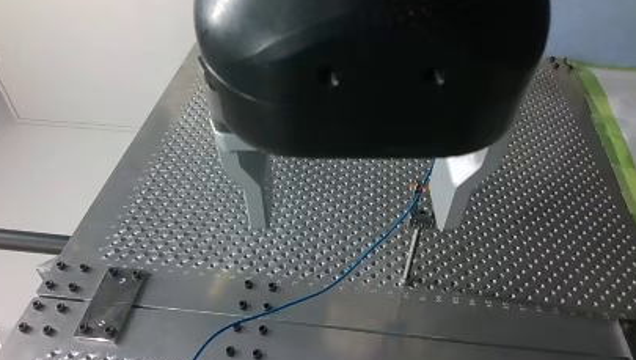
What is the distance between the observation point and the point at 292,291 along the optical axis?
0.59 meters

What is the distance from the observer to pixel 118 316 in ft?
1.81

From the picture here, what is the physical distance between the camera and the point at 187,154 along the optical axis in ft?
2.57

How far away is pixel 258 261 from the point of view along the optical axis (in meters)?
0.62

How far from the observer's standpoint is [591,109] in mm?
907

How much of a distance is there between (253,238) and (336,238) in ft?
0.38

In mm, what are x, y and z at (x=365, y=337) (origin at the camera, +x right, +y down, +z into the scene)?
(54, 181, 544)

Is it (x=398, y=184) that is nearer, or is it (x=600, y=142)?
(x=398, y=184)

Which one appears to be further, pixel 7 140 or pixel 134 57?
pixel 7 140

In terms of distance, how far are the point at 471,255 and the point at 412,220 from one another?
0.546ft

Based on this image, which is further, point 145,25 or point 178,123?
point 145,25

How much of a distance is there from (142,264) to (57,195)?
1.26 m

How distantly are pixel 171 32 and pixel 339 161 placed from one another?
1.11 meters

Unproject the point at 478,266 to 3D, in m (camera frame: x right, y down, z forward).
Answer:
(0.210, 0.113, 0.624)

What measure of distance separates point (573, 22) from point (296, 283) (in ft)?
2.82

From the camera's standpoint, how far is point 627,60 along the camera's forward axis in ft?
3.50

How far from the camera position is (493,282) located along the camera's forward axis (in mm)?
606

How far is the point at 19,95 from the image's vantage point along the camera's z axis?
1.90 m

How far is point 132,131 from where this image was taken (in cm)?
195.5

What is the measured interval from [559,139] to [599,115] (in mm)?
127

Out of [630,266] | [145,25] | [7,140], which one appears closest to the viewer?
[630,266]

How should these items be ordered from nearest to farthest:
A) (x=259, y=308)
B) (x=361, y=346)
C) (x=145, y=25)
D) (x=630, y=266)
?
(x=361, y=346)
(x=259, y=308)
(x=630, y=266)
(x=145, y=25)

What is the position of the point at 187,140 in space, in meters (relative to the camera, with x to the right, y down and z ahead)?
(-0.221, -0.066, 0.812)
